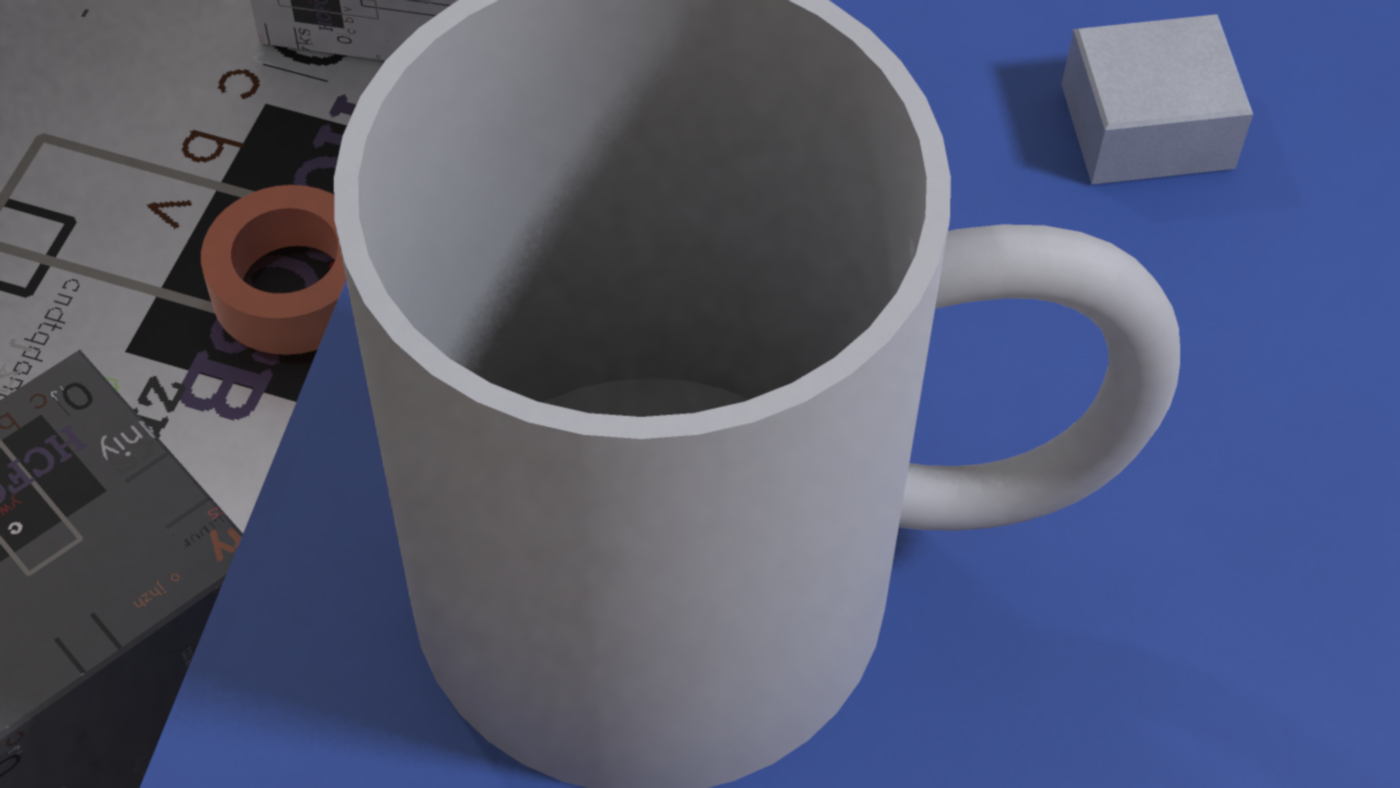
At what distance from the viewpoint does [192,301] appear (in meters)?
0.705

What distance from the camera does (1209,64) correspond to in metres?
0.413

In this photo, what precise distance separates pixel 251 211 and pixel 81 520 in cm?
29.3

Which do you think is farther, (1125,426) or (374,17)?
(374,17)

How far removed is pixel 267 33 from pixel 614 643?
0.488 metres

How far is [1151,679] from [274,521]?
0.144 meters

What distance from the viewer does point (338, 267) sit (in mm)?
689

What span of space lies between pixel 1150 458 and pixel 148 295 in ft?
1.326

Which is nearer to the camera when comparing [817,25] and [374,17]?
[817,25]

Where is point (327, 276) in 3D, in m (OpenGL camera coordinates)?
(-0.111, 0.035, -0.687)

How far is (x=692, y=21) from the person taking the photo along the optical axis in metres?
0.315

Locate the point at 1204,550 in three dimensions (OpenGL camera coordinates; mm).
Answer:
(83, -26, -377)

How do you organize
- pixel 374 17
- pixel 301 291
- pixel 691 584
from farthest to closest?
pixel 374 17 → pixel 301 291 → pixel 691 584

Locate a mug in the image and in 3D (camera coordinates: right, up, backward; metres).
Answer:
(673,289), at (-0.004, 0.017, -0.368)

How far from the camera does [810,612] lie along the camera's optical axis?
31.9 centimetres

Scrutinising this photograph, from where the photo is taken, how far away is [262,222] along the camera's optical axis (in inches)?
27.68

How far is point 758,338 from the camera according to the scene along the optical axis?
0.372 m

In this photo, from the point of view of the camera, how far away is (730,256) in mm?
357
